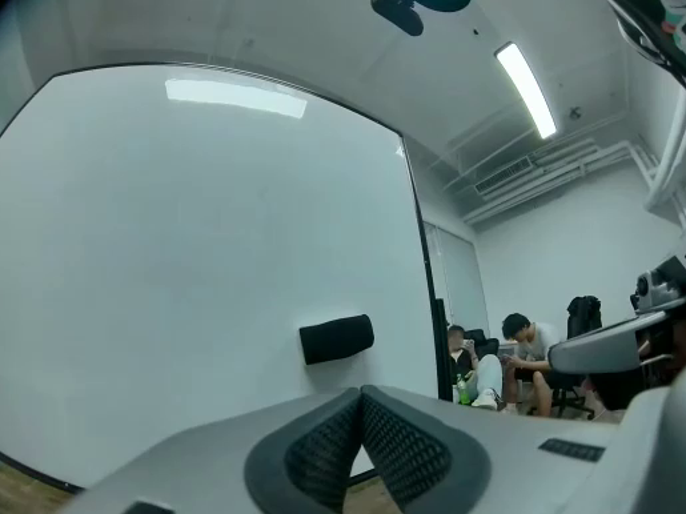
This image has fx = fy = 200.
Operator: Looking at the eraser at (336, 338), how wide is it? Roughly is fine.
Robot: Around 6cm across.
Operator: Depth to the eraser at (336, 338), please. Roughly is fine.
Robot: I'd estimate 27cm.
